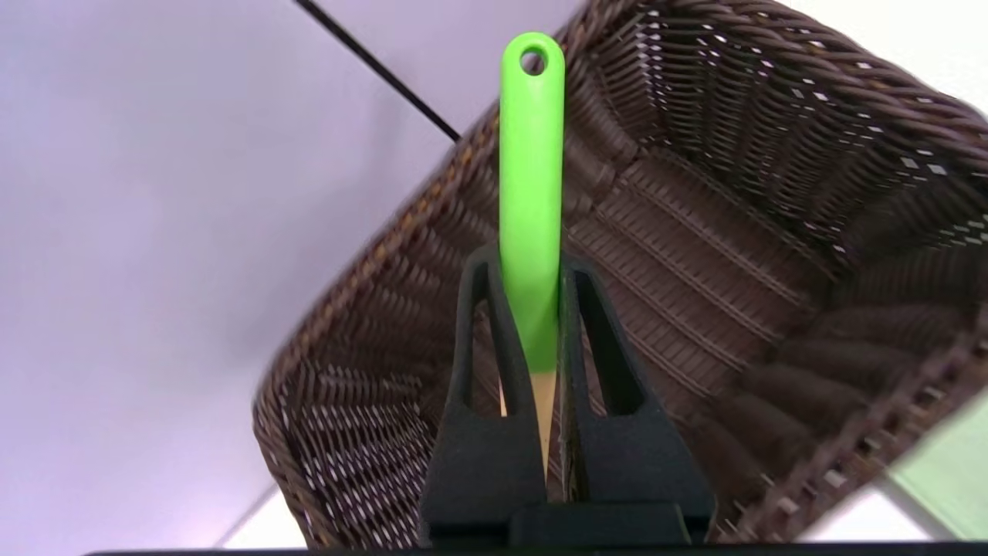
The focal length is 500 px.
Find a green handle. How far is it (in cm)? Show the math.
Position in the image: (533, 93)
Opposite edges: (500, 201), (561, 203)
Span in the image = √((561 - 500)² + (203 - 201)²) = 61 px
True span ≈ 1.4 cm
Depth = focal length · true span / span in the image = 500 · 1.4 / 61 = 11.5 cm
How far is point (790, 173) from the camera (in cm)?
22.5
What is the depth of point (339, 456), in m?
0.266
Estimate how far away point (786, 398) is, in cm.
20.3
